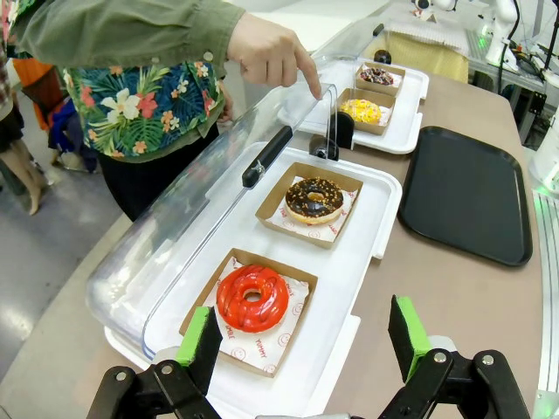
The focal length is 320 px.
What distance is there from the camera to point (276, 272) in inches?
16.80

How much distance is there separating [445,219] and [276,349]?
1.167 ft

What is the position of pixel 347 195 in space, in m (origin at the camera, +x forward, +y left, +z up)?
(0.533, -0.116, 0.031)

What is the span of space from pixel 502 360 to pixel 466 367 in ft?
0.05

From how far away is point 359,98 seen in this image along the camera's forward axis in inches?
29.79

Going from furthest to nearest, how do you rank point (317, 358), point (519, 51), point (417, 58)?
point (519, 51) → point (417, 58) → point (317, 358)

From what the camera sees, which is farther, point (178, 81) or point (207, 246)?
point (178, 81)

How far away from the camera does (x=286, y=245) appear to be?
0.48m

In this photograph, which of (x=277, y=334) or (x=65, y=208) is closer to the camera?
(x=277, y=334)

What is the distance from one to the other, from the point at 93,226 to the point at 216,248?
5.540ft

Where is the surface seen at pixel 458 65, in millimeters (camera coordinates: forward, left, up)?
(1186, -830, 686)

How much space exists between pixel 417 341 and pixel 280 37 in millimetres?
338

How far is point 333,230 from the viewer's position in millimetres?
486

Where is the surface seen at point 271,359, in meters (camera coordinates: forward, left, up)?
(0.360, 0.010, -0.177)

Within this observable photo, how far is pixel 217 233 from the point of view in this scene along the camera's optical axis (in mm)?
498

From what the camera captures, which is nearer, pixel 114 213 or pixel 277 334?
pixel 277 334

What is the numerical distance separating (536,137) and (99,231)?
3.15 meters

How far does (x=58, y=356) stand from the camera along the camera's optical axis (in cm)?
120.8

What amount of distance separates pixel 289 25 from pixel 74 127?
1556 millimetres

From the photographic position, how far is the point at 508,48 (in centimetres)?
135.1

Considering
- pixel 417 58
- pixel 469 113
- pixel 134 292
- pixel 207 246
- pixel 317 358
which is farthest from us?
pixel 417 58

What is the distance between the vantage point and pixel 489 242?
0.46 m

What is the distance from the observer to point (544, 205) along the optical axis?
0.66 meters
